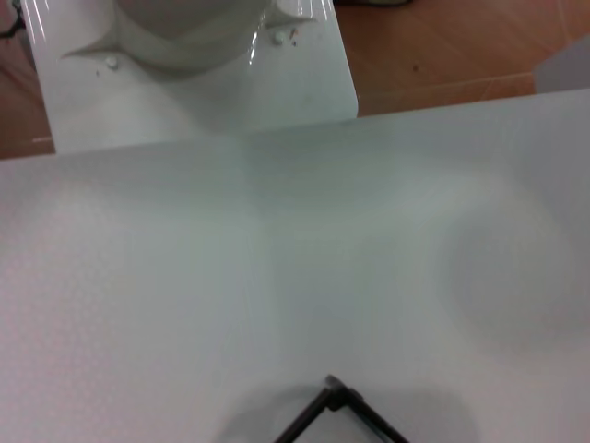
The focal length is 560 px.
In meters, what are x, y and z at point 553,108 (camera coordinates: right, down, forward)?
(0.120, -0.054, 0.267)

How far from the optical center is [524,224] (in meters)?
0.264

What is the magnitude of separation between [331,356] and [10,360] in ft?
0.415

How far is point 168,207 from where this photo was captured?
8.95 inches

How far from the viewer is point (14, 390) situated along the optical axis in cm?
21.2

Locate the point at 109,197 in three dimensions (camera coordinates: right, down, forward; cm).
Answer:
(-7.6, -1.0, 22.2)

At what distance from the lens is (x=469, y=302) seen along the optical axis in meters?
0.260

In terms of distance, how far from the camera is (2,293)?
0.696 ft

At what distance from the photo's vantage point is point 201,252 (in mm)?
230

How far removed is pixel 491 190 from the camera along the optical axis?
260 mm

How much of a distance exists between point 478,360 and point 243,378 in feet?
0.360

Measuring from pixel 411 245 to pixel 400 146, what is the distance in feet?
0.148

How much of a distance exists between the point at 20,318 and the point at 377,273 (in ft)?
0.477

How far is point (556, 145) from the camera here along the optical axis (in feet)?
0.874

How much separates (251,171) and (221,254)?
0.037 metres

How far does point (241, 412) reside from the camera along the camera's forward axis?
23.3 cm

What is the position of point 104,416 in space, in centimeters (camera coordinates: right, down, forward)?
(-7.7, 7.5, 22.0)

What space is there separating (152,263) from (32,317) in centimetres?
4.8
